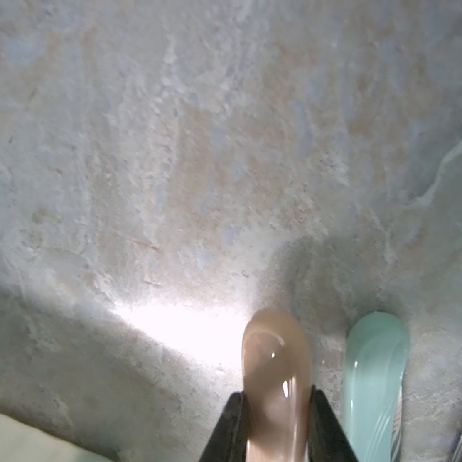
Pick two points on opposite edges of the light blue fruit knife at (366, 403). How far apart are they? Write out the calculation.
Physical size ≈ 2.5 cm
Edge pixels: (344, 402), (401, 407)
Size in pixels = √((401 − 344)² + (407 − 402)²) = 57 px
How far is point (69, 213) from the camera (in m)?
0.106
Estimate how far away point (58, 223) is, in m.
0.107
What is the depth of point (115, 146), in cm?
9.7
